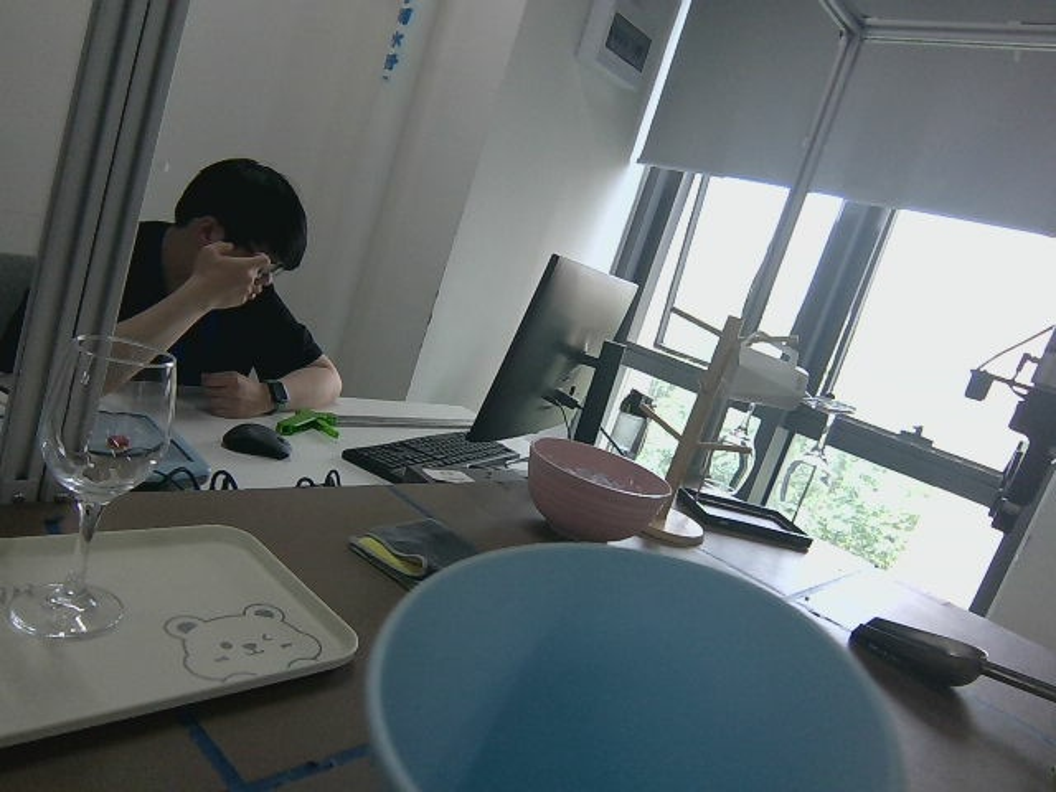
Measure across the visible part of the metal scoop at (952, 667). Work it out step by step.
Real span ≈ 5.0 cm
Edges: (947, 683), (961, 643)
Span in the image = √((961 - 947)² + (683 - 643)²) = 42 px
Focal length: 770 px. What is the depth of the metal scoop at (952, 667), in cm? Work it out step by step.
Distance = focal length · real span / span in the image = 770 · 5.0 / 42 = 91.7 cm
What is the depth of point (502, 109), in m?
2.386
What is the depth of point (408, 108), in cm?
257.3
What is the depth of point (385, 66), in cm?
262.7
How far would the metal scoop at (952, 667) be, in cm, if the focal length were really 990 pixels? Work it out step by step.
Distance = focal length · real span / span in the image = 990 · 5.0 / 42 = 117.9 cm
